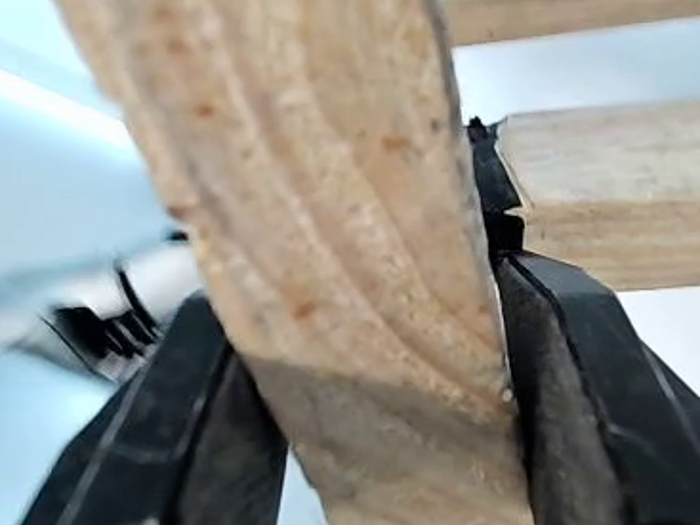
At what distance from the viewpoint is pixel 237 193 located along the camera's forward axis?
6.2cm

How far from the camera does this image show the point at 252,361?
0.068m

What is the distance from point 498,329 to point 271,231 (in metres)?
0.029

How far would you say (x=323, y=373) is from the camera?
69mm

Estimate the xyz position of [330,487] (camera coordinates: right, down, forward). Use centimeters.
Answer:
(-0.2, 3.1, 8.0)

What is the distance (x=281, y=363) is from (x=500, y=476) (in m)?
0.035

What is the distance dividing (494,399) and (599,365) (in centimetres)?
1.6

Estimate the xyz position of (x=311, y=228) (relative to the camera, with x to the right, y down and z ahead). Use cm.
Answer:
(-0.4, -0.4, 6.2)

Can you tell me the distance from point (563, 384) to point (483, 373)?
0.010m

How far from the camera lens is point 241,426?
0.067 m

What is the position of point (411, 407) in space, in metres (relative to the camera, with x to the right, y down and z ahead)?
(0.008, 0.018, 0.071)

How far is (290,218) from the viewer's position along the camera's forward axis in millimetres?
62

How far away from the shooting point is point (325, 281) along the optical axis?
0.211 ft

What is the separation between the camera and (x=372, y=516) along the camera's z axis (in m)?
0.083

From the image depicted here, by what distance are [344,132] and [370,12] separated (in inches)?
0.47

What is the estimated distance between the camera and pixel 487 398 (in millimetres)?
71

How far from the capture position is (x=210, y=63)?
0.191 ft

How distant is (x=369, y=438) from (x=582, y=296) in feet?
0.105
